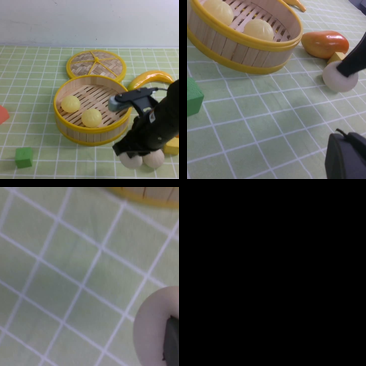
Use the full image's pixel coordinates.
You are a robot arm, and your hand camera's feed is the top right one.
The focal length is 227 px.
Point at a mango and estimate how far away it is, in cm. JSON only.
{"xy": [325, 44], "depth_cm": 50.8}
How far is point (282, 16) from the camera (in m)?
0.50
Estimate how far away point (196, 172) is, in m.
0.25
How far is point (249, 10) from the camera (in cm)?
50.4
